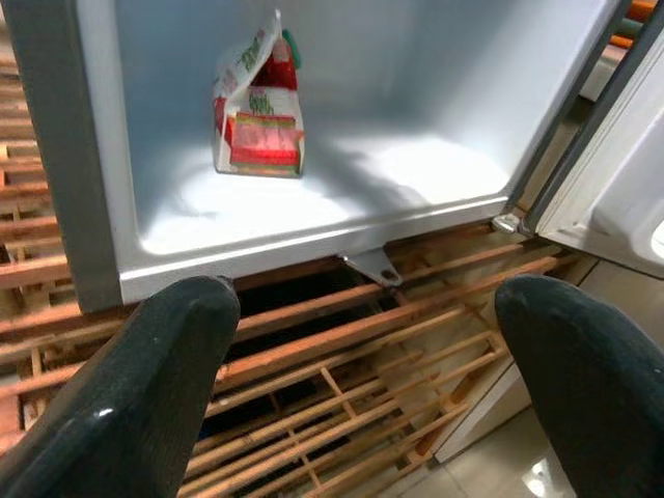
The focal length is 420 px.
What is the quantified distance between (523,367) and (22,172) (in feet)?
1.23

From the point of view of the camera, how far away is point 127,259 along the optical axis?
0.23 m

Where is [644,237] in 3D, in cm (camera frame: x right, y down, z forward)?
(24.0, -1.0, 32.4)

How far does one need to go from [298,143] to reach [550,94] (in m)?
0.23

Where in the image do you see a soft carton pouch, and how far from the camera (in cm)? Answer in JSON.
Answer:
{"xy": [257, 110], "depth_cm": 30.2}

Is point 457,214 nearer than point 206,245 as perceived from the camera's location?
No

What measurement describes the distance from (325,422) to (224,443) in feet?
0.35

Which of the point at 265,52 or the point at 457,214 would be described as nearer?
the point at 265,52

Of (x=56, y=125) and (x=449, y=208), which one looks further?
(x=449, y=208)

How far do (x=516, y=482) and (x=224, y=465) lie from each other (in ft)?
2.57

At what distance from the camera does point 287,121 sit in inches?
12.36

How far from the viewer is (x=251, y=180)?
323 mm

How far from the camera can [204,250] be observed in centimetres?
25.9

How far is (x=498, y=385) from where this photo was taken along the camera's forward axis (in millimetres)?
728

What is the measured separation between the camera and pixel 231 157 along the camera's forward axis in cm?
31.2

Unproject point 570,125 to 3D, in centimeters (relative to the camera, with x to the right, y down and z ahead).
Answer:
(21.5, -11.5, 38.3)

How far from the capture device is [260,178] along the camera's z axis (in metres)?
0.33

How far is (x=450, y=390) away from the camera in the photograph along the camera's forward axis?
0.77m
